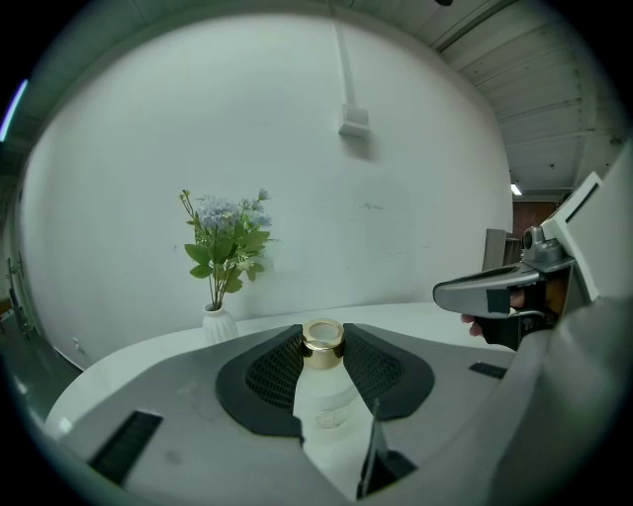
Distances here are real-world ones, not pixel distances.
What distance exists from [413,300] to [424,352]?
0.590 metres

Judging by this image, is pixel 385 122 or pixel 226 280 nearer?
pixel 226 280

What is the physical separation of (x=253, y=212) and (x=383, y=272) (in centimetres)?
41.3

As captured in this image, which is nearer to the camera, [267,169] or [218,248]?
[218,248]

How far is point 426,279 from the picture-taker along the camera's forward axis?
522 millimetres

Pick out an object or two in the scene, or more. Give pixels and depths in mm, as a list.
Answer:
- gold cap (323, 339): 94 mm

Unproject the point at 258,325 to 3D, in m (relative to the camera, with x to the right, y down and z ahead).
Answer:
(-0.153, 0.188, 0.346)

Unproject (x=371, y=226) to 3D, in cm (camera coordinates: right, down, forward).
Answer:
(15.8, -7.7, 43.0)

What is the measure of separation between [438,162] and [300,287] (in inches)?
28.71

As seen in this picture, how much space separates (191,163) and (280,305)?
1.509 ft

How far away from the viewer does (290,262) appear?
15.31 inches

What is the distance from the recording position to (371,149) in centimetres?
39.6

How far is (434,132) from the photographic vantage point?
445 mm

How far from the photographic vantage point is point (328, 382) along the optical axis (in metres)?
0.213

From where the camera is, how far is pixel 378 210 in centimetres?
42.9

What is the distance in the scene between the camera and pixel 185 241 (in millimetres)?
316

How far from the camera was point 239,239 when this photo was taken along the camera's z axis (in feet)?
0.715

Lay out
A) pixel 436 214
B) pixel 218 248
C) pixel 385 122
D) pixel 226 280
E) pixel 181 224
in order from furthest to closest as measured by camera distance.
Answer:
pixel 436 214, pixel 385 122, pixel 181 224, pixel 226 280, pixel 218 248
